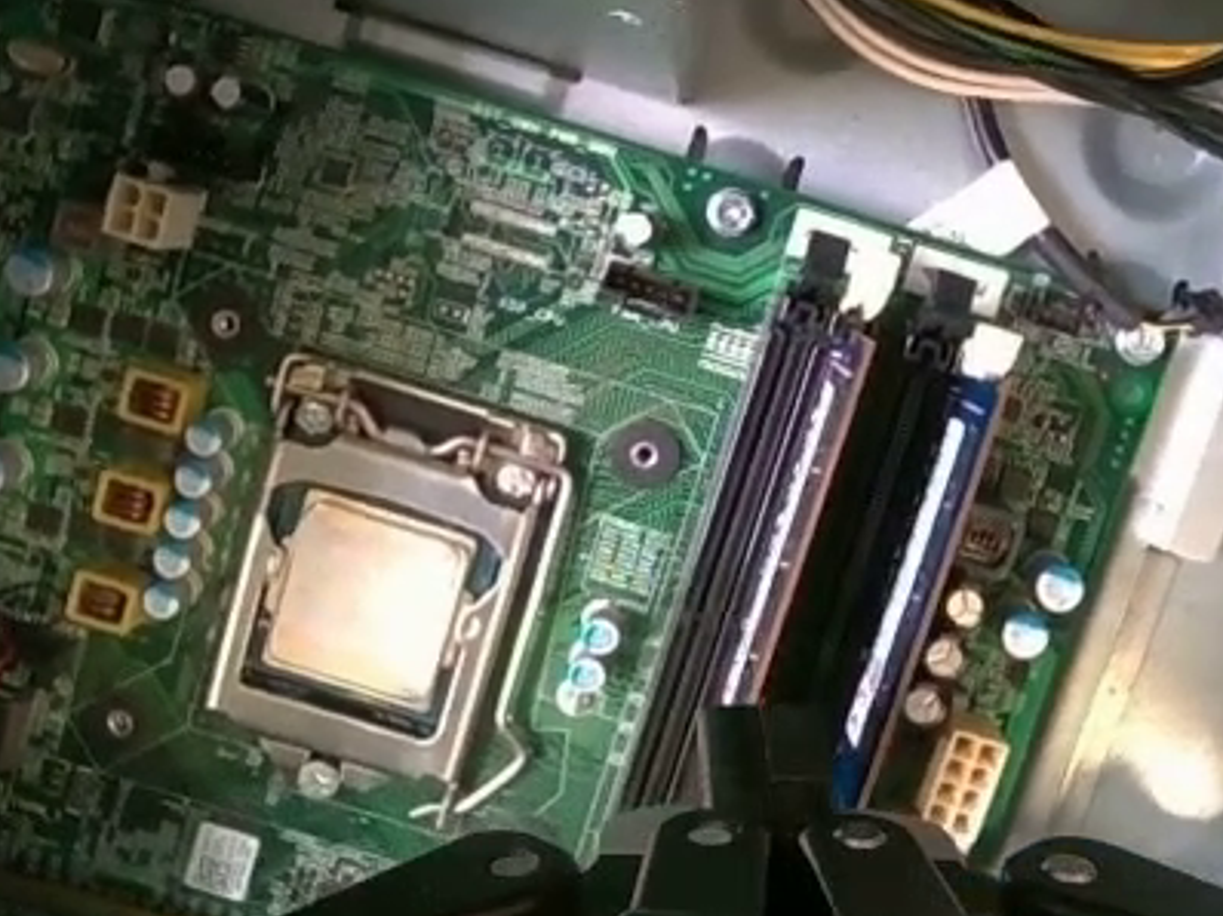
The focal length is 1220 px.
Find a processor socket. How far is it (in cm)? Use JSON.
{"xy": [410, 521], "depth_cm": 20.6}
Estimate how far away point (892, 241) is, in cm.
20.2
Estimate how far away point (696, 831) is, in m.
0.12
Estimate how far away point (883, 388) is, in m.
0.19
